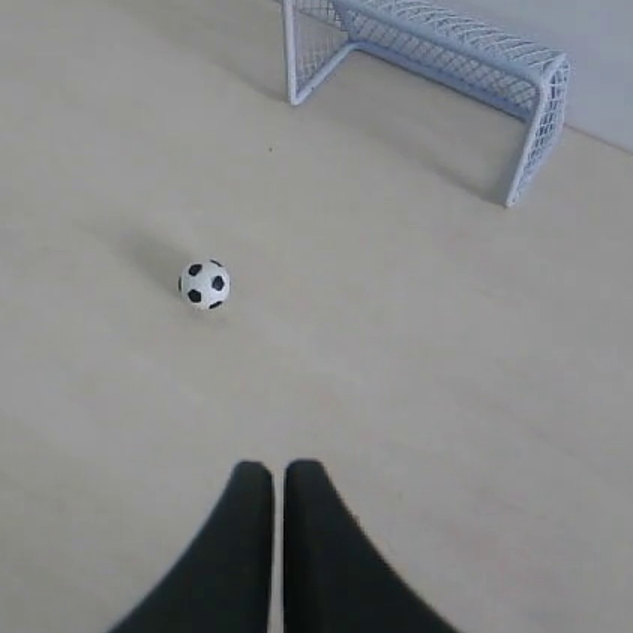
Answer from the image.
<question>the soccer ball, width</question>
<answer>A grasp on the soccer ball requires a jaw opening of about 3.4 centimeters.</answer>
